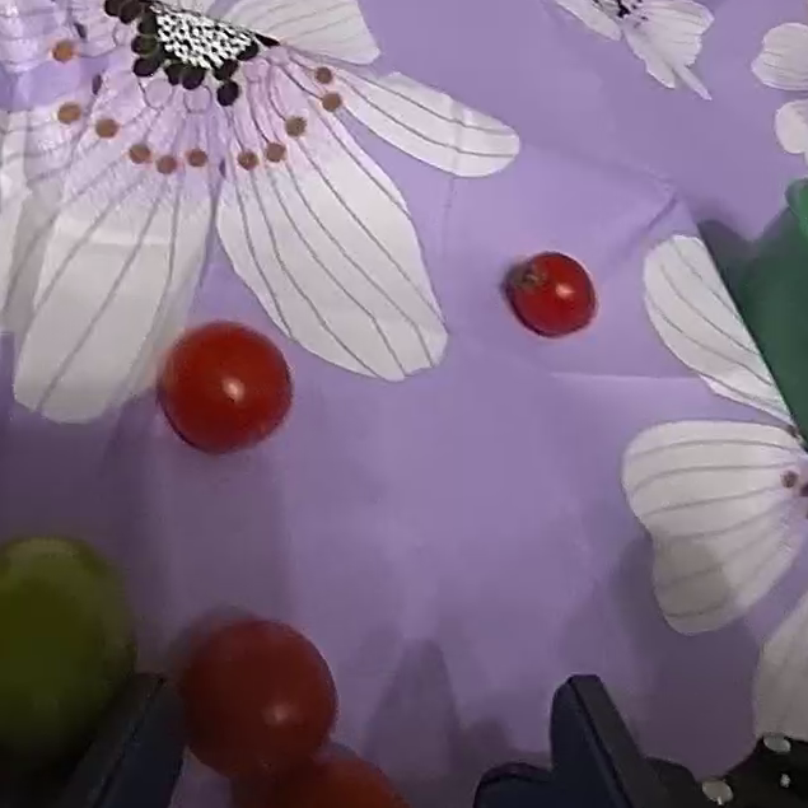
(1) Trimming one side off the image so that the cherry tomato at (x=224, y=388) stays in, which side goes, the left or right?
Solution: right
(2) Suppose the cherry tomato at (x=224, y=388) is moved to where the yellow-green fruit at (x=33, y=640) now sits. Which way does it go in the image, left or right?
Solution: left
(3) If the yellow-green fruit at (x=33, y=640) were picked up and set down right beside the cherry tomato at (x=224, y=388), would it have moved mostly away from the camera or toward the camera?
Solution: away from the camera
